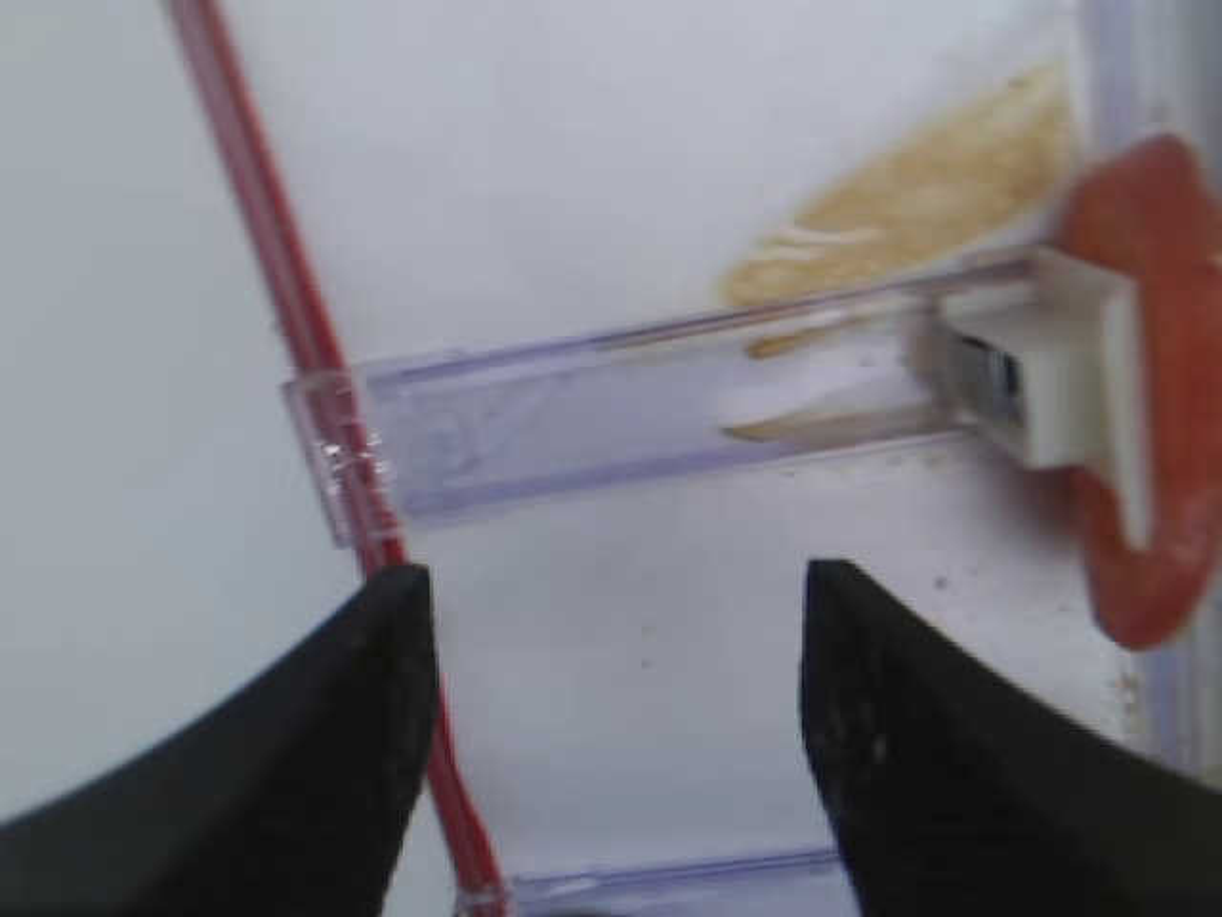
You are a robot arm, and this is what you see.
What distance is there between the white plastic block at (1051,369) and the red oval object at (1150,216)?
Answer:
0.027 meters
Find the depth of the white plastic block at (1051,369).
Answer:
0.149 meters
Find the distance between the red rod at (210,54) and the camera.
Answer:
0.183 meters
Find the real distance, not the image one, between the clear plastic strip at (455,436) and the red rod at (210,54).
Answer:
0.089 meters
